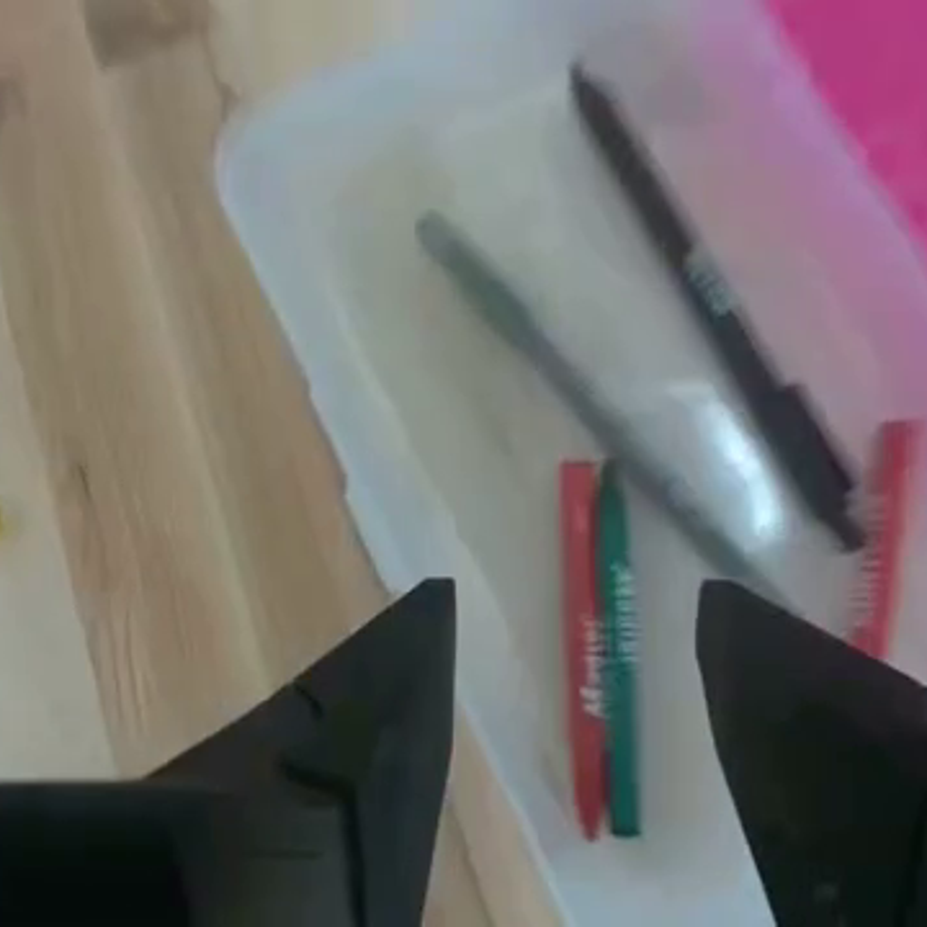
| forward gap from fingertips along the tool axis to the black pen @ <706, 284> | 120 mm. |
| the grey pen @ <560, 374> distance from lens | 220 mm. |
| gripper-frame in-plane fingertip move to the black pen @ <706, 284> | 42 mm right, 25 mm up. |
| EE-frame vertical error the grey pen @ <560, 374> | 2 mm up. |
